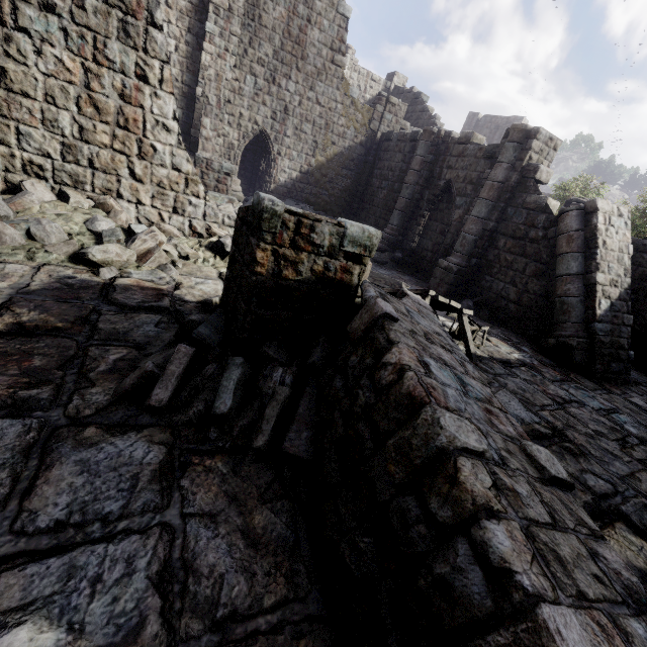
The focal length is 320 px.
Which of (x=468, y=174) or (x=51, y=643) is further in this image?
(x=468, y=174)

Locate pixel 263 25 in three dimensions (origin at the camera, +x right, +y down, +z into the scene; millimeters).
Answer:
(-2686, -13294, 14445)

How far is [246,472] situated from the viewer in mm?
2799

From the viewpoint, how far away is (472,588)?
4.70 ft

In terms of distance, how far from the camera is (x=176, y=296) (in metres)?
5.51

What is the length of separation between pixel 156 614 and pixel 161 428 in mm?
1427

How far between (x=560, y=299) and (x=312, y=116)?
14.7 meters

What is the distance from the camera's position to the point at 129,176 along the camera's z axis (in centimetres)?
712

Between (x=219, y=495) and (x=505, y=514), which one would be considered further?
(x=219, y=495)

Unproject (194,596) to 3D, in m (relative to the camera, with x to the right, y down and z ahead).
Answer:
(-0.77, 1.63, 1.93)

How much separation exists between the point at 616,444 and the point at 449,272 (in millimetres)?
7814

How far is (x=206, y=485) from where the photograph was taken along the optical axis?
2.58 meters

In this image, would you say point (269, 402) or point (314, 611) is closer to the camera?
point (314, 611)

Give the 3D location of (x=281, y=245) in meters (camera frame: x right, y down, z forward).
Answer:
(-0.42, -0.78, 3.23)

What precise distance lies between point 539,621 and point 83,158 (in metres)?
9.17

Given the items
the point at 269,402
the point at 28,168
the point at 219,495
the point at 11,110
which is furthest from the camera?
the point at 28,168

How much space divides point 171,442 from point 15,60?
765 cm

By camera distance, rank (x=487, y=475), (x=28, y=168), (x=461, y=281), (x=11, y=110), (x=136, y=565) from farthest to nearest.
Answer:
(x=461, y=281) > (x=28, y=168) > (x=11, y=110) > (x=136, y=565) > (x=487, y=475)

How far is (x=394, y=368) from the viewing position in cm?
245

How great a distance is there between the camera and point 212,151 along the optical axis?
15.2 meters

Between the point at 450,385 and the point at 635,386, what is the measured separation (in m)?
9.73

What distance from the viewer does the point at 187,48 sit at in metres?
13.9

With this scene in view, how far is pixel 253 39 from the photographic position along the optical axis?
47.7 feet
